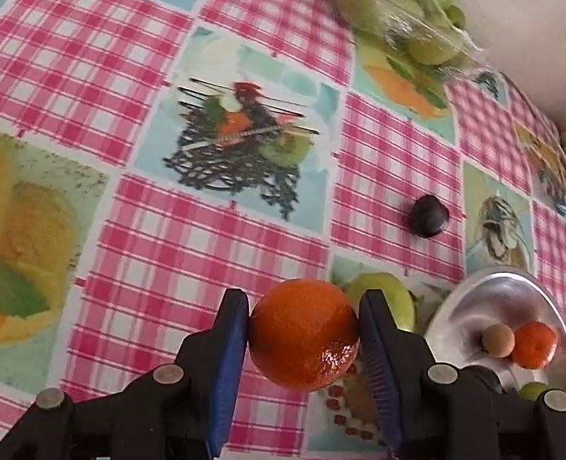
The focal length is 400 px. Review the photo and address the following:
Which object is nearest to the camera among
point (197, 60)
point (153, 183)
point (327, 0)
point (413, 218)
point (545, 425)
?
point (545, 425)

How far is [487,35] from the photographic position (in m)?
0.41

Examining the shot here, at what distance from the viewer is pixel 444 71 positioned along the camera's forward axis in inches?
13.31

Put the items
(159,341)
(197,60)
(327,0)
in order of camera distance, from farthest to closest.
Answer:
(327,0), (197,60), (159,341)

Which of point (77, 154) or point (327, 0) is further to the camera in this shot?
point (327, 0)

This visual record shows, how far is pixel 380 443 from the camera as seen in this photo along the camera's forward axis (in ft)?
0.67

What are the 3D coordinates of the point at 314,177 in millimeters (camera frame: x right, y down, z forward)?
(20, -33, 244)

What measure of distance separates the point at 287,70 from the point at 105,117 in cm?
13.1

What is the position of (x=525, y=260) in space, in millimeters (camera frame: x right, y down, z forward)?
(233, 33, 329)

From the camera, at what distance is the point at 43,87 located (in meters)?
0.18

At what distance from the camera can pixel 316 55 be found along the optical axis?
0.912 feet

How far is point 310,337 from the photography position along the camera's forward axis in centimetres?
11.2

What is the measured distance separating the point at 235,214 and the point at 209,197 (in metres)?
0.02

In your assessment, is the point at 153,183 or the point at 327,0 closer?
the point at 153,183

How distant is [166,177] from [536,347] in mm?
289

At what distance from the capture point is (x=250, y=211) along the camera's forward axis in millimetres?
216

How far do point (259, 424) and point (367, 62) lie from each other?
0.28 m

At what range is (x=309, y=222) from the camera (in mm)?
232

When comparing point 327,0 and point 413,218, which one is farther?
point 327,0

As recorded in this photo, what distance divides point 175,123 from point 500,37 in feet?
1.41

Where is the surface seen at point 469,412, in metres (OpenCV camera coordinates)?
(0.035, 0.036, 0.065)

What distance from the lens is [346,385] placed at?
0.21 meters

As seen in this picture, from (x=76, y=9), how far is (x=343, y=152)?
206 millimetres
